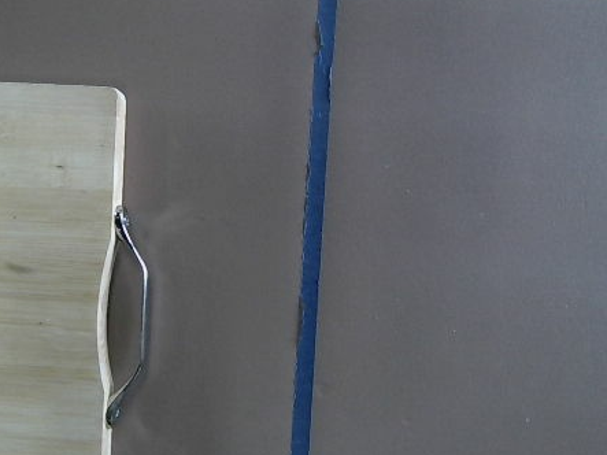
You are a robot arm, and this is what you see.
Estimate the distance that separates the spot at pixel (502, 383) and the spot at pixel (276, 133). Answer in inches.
~7.3 in
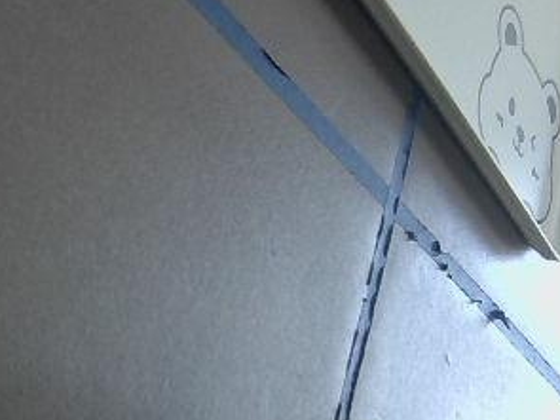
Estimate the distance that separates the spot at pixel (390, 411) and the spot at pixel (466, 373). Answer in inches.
~3.1 in
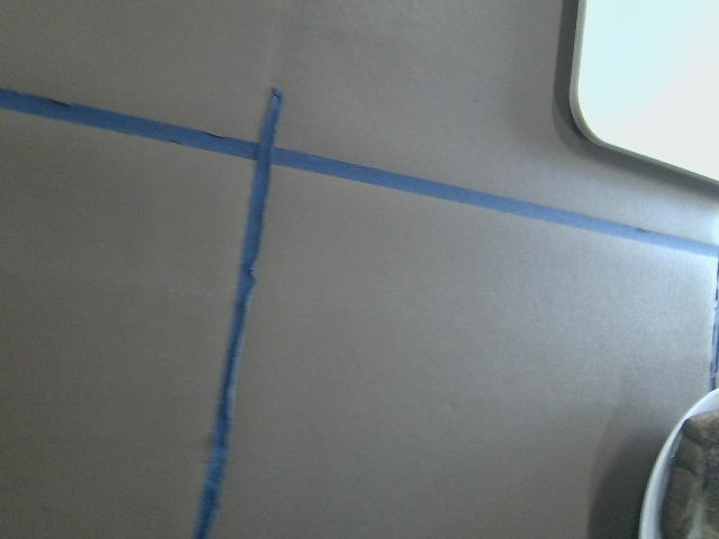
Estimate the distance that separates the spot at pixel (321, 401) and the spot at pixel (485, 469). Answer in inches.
~5.1 in
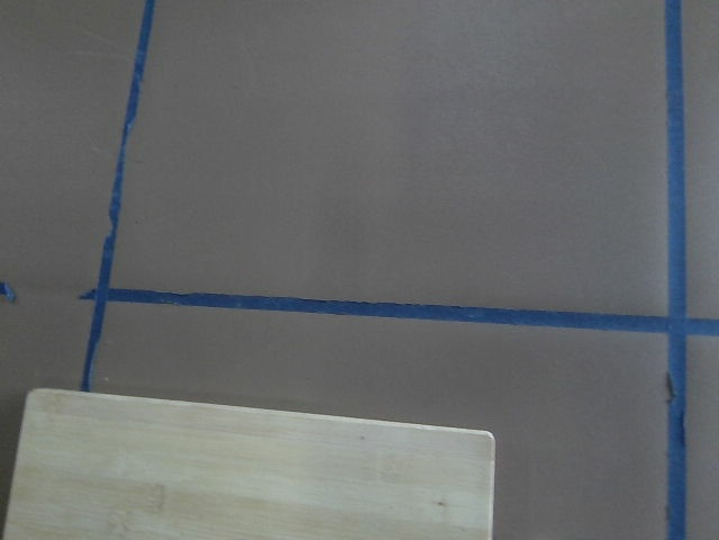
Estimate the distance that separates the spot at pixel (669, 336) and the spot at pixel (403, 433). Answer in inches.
~6.9 in
